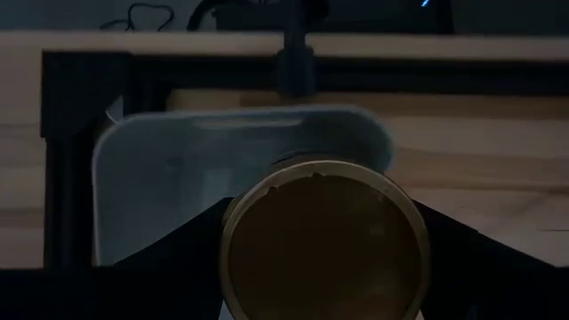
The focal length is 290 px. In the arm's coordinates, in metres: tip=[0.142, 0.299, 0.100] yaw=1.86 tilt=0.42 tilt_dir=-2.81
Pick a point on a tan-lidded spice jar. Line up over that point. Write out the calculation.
Tan-lidded spice jar: at (324, 242)
Where the gripper would land: (313, 213)
Error right in the picture: about 0.001 m
Error up in the picture: about -0.006 m
Picture right, in the arm's axes = (cos(yaw), sin(yaw)) = (cos(1.86), sin(1.86)) = (-0.285, 0.958)
Picture up, in the arm's axes = (-sin(yaw), cos(yaw)) = (-0.958, -0.285)
Move = error right * picture right + error up * picture up = 0.001 * (-0.285, 0.958) + (-0.006) * (-0.958, -0.285) = (0.005, 0.003) m
Goal = tip + move = (0.142, 0.299) + (0.005, 0.003) = (0.147, 0.302) m
Length of the move = sqrt(0.005^2 + 0.003^2) = 0.006 m
Lined up before moving (within 0.02 m)? 0.006 < 0.02, so yes
